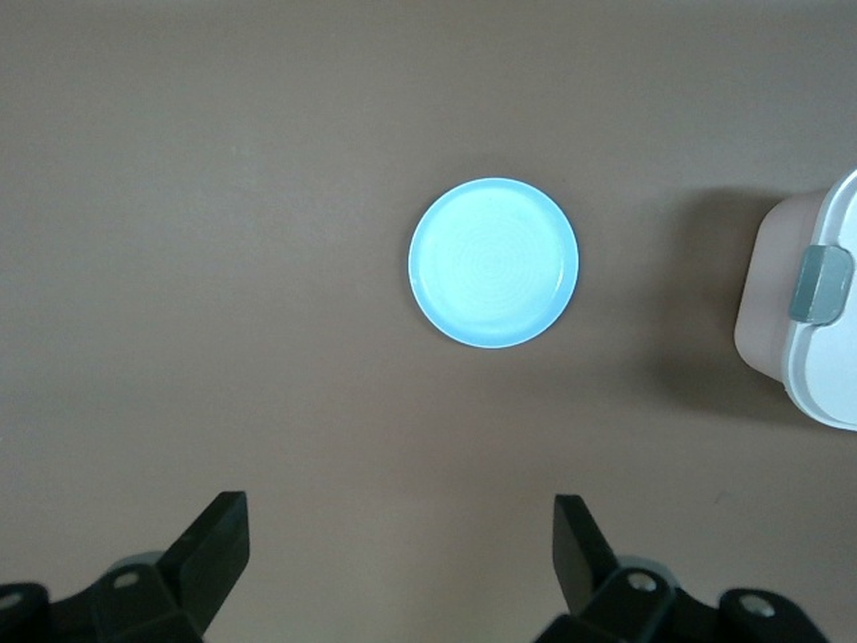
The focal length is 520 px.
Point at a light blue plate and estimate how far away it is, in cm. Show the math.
Pixel: (492, 260)
Opposite edges: (493, 178), (493, 347)
Apparent size = 347 - 178 = 169 px
Physical size ≈ 18.6 cm
Distance = focal length × physical size / apparent size = 520 × 18.6 / 169 = 57.2 cm
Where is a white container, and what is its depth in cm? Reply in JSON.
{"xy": [796, 328], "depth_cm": 44.2}
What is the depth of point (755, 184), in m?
0.568
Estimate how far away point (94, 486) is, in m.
0.644
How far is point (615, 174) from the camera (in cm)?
57.1
